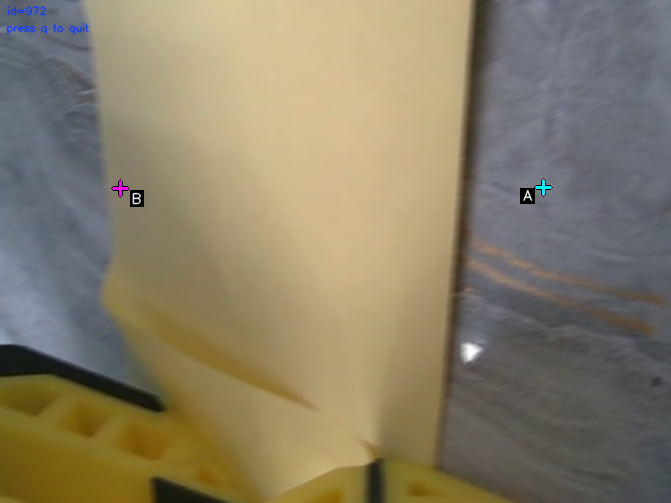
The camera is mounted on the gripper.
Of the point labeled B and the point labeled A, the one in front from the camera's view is the point labeled A.
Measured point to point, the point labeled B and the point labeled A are 0.097 meters apart.
